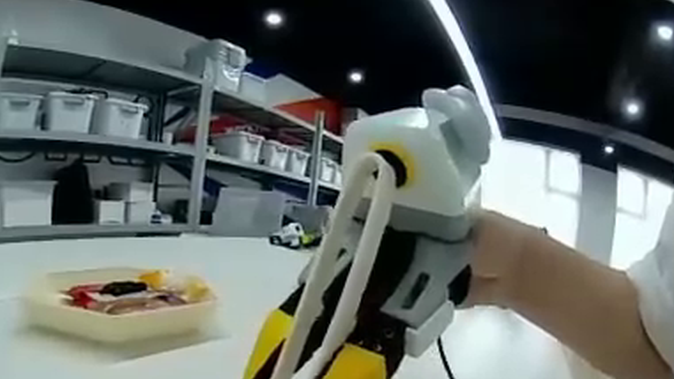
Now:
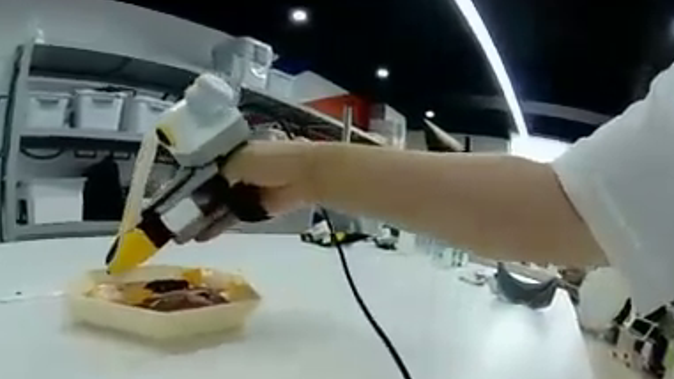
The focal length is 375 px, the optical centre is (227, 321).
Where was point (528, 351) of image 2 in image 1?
[502, 350]
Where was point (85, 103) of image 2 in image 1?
[57, 105]
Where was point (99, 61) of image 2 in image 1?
[72, 62]
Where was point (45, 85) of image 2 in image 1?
[17, 87]
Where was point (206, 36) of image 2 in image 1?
[179, 38]
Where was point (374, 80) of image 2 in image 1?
[347, 84]
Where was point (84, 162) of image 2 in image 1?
[54, 164]
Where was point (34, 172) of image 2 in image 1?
[5, 175]
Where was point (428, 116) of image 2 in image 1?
hidden
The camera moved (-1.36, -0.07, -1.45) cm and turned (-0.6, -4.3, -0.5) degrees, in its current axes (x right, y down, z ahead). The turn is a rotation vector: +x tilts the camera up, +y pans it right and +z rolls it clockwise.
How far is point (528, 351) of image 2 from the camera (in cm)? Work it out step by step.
Match in image 1: (502, 350)
Lens distortion: too large to triangulate
Depth by eye ≈ 38.4 cm
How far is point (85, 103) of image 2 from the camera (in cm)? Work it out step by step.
Match in image 1: (57, 105)
Lens distortion: too large to triangulate
Depth by eye ≈ 178.8 cm
